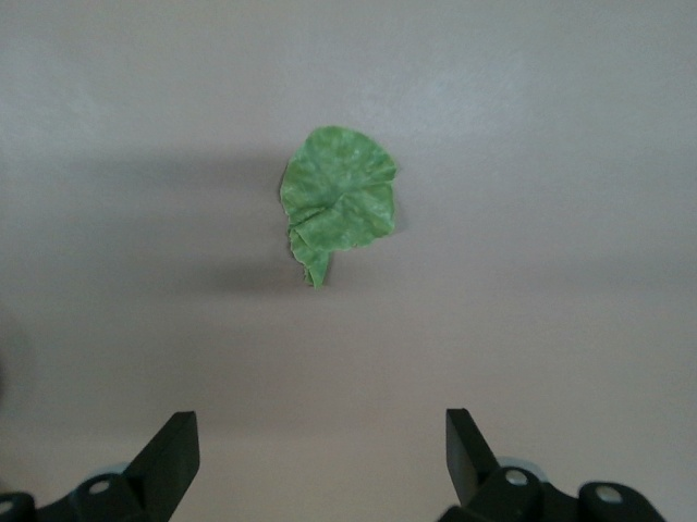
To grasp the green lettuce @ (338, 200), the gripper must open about 11.6 centimeters.
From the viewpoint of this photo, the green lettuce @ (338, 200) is 38.8 centimeters away.
